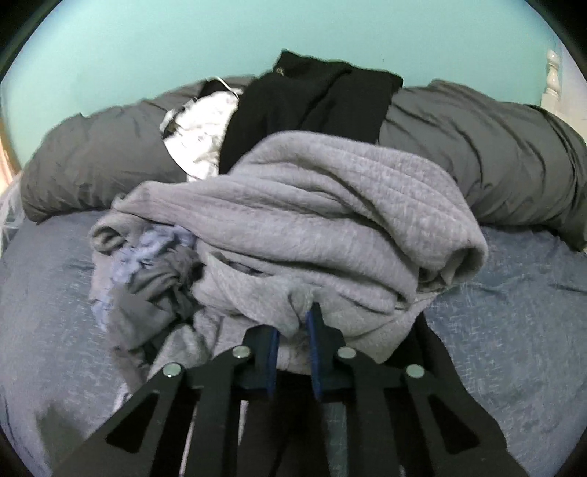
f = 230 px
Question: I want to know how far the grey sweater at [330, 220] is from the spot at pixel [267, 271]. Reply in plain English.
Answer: Straight line: 6.3 centimetres.

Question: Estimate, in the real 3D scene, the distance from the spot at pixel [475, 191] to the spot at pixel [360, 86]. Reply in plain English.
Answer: roughly 25.7 centimetres

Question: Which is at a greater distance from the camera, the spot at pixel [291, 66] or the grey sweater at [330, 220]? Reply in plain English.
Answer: My answer is the spot at pixel [291, 66].

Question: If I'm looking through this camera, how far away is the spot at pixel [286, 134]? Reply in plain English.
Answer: It's roughly 17.4 centimetres from the lens.

